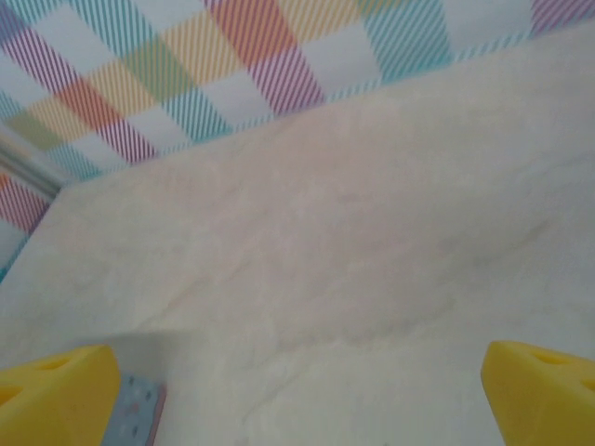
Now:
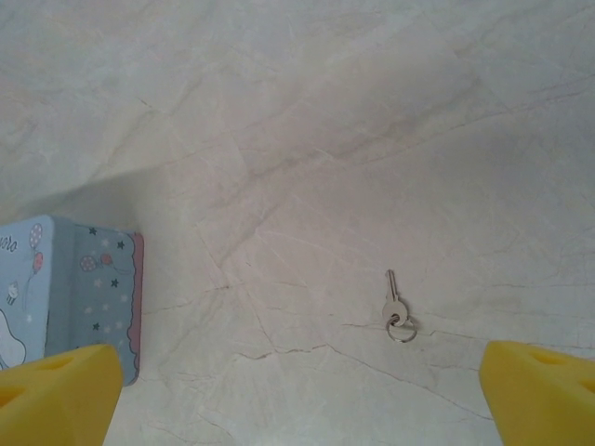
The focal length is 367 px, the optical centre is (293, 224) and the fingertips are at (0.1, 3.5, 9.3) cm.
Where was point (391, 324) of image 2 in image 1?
out of view
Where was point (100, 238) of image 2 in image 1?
[134, 388]
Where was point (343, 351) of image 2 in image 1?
out of view
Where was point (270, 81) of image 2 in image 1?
[304, 274]
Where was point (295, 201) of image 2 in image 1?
[313, 372]
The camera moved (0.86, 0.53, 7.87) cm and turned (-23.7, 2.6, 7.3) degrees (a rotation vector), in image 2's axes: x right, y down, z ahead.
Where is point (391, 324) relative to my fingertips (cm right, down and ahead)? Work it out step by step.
In image 1: out of view, so can't triangulate
Estimated depth ≈ 19.8 cm
Right of the camera = (x − centre x) × depth / focal length = (391 − 293) × 19.8 / 367 = 5.3 cm
Down from the camera = (y − centre y) × depth / focal length = (324 − 224) × 19.8 / 367 = 5.4 cm
From the fingertips = (right, down, depth) − fingertips = (5.3, 5.4, 19.8) − (0.1, 3.5, 9.3) = (5.2, 1.9, 10.5) cm
Between the fingers? no
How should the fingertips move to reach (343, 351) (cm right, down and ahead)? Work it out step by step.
In image 1: out of view, so can't triangulate
Estimated depth ≈ 21.1 cm
Right of the camera = (x − centre x) × depth / focal length = (343 − 293) × 21.1 / 367 = 2.9 cm
Down from the camera = (y − centre y) × depth / focal length = (351 − 224) × 21.1 / 367 = 7.3 cm
From the fingertips = (right, down, depth) − fingertips = (2.9, 7.3, 21.1) − (0.1, 3.5, 9.3) = (2.8, 3.8, 11.8) cm
Between the fingers? no
